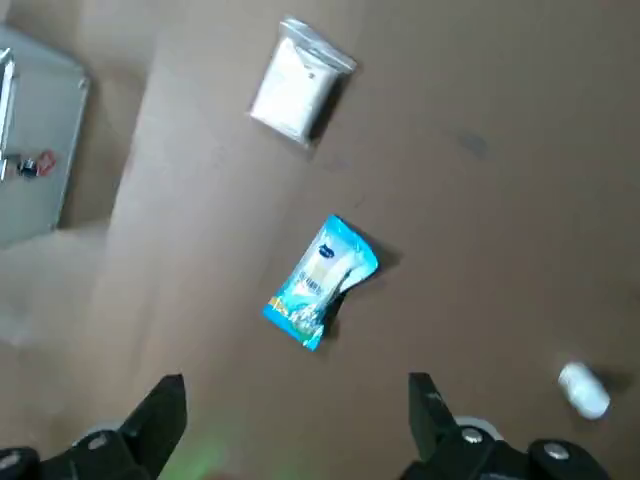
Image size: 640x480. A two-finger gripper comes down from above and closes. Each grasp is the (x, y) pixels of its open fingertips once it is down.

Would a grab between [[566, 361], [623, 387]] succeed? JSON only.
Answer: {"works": false, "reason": "slips"}

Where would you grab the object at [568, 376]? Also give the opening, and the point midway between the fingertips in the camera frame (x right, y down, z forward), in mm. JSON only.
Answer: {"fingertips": [[561, 399], [607, 379]], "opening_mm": 59, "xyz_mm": [328, 185, 480]}

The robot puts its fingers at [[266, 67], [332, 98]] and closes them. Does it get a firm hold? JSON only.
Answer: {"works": true}

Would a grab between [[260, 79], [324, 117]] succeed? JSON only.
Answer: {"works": true}

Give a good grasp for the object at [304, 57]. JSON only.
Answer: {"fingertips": [[266, 65], [332, 101]]}

